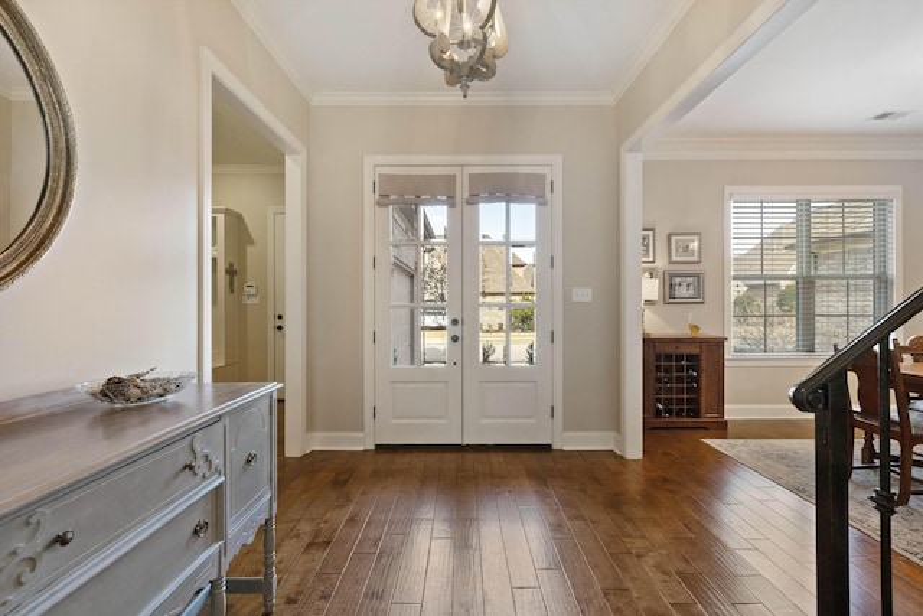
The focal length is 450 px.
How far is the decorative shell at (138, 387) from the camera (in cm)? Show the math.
Opposite edges: (88, 395), (195, 376)
Actual size ≈ 31.1 cm
Size in the image = √((195 − 88)² + (395 − 376)²) = 109 px
Depth = focal length × actual size / size in the image = 450 × 31.1 / 109 = 128.4 cm
